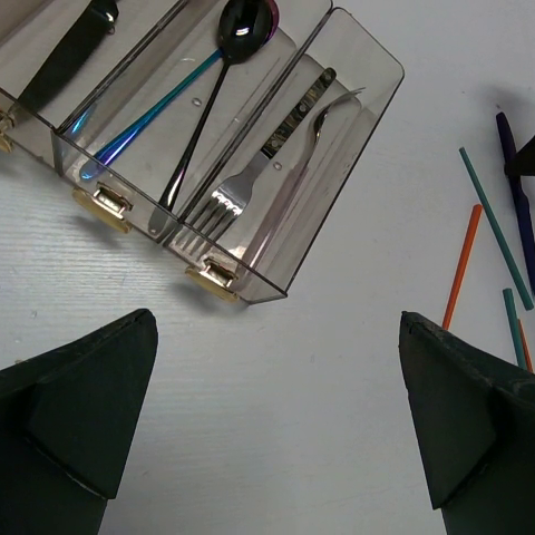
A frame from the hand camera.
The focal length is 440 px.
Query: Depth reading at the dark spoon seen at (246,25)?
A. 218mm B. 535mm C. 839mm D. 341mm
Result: D
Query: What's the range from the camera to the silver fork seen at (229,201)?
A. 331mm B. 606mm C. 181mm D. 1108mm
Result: A
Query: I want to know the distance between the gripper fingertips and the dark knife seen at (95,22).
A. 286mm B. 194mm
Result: A
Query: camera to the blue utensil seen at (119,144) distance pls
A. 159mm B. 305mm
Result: B
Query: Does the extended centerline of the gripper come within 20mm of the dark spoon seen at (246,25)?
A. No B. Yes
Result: A
